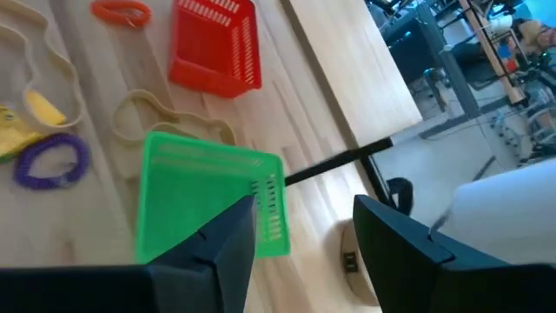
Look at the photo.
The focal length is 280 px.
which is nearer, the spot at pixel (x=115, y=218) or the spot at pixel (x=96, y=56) spot at pixel (x=115, y=218)
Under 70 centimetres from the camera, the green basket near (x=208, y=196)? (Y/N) Y
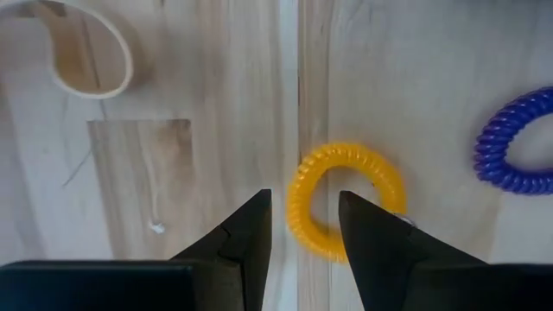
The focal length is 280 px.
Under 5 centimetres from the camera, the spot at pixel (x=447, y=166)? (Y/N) N
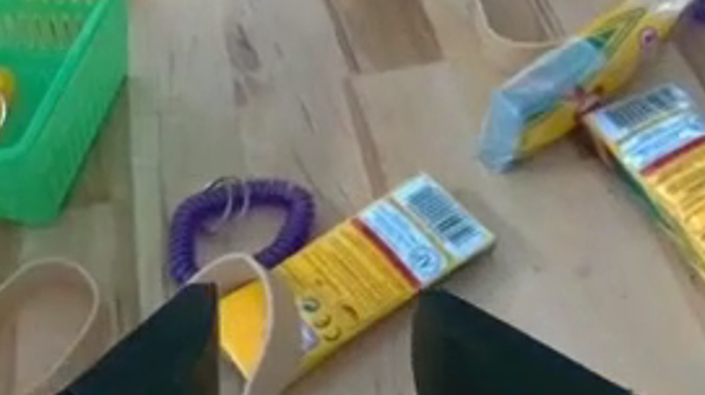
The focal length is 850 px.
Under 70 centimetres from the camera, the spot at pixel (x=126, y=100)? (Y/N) Y
